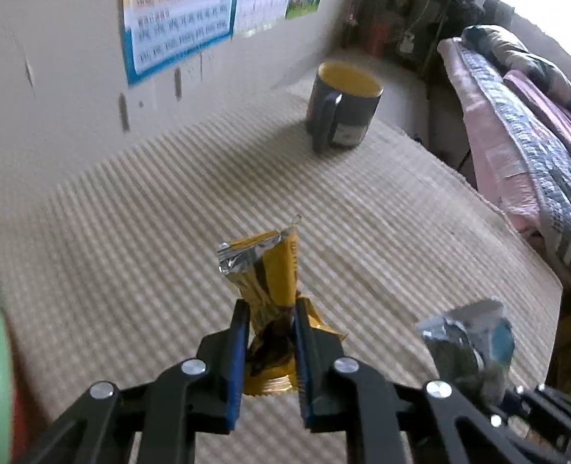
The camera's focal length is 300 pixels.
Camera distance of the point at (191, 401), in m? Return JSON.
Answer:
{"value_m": 0.067}
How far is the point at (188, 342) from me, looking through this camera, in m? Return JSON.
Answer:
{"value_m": 0.204}
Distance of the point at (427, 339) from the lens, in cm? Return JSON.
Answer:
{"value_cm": 17.4}
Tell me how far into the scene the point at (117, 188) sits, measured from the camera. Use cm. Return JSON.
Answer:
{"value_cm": 27.3}
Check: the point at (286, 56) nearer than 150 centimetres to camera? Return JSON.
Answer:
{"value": true}
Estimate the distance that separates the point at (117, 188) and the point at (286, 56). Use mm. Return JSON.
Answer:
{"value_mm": 1160}
